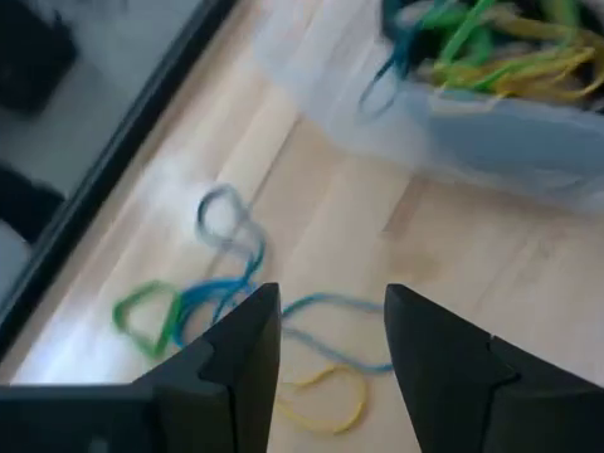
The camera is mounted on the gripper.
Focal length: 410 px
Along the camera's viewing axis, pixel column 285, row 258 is 9.8 inches out.
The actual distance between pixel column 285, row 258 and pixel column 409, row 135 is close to 4.2 inches.
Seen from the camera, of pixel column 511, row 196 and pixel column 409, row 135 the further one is pixel column 409, row 135.
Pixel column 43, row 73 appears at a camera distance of 87.5 inches.
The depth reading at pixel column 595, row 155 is 6.2 inches.
